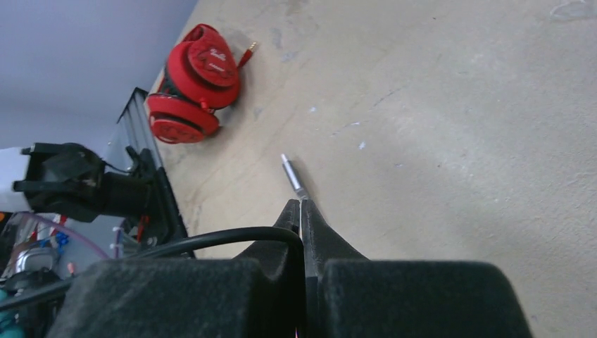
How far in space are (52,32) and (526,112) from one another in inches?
27.07

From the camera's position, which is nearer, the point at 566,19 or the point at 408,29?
the point at 566,19

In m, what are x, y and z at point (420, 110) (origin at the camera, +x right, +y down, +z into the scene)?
(0.086, -0.047, 0.224)

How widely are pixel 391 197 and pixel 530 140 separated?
3.57 inches

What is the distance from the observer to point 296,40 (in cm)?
33.8

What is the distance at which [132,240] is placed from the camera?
47.2 cm

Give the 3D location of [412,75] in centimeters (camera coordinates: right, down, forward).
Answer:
(8.4, -7.6, 23.5)

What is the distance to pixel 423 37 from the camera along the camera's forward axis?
0.237m

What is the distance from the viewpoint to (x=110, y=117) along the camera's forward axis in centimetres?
65.9

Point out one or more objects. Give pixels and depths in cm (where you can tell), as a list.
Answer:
- small silver jack plug (290,174): 28.3 cm
- thin black cable (231,236)

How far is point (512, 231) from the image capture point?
172 millimetres

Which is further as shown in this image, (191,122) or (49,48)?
(49,48)

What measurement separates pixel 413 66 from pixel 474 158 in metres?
0.088

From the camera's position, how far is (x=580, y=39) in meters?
0.171

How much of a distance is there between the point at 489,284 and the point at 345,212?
216 mm

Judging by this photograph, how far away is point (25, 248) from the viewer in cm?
67.9

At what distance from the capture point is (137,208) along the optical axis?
44.1 centimetres

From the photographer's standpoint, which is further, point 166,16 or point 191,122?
point 166,16
